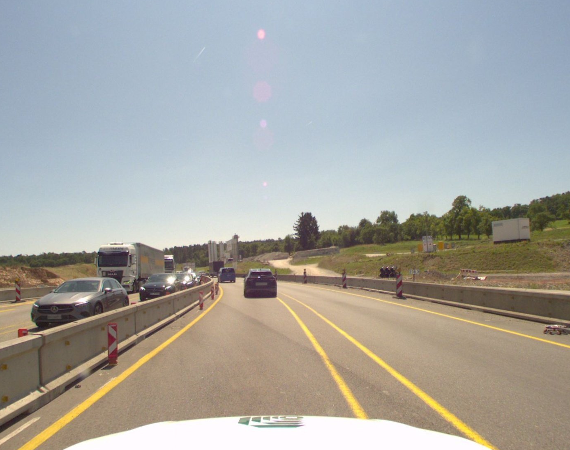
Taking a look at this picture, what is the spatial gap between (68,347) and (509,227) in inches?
2432

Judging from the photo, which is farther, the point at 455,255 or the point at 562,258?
the point at 455,255

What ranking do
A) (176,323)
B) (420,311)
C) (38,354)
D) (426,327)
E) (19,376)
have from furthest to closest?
(420,311), (176,323), (426,327), (38,354), (19,376)

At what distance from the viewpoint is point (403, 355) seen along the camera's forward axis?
6.70 metres

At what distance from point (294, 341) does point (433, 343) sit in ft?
9.01

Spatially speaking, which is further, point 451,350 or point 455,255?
point 455,255

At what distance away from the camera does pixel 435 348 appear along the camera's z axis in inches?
291

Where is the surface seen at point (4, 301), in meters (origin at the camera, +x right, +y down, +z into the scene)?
(-16.39, 4.38, 22.07)

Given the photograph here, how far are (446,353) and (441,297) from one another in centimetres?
1020

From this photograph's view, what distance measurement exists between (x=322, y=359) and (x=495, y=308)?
8.51 metres

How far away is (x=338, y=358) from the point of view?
659 cm

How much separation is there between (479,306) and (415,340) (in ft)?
21.5

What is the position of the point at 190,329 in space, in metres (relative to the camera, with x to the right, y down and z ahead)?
(-2.49, 2.69, 10.05)

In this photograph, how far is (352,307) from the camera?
15124 mm

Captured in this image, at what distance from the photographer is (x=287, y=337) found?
8.75m

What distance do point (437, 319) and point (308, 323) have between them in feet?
12.2

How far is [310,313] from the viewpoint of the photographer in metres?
13.5

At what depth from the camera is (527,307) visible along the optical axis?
11230 mm

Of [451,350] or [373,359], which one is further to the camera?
[451,350]

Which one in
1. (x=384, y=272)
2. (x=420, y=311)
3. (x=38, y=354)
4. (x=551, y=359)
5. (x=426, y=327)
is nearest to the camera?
(x=38, y=354)

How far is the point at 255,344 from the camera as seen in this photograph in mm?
7829

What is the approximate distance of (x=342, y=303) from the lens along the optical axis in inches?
668

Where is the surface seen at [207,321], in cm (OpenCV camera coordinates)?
(-235, 287, 1164)
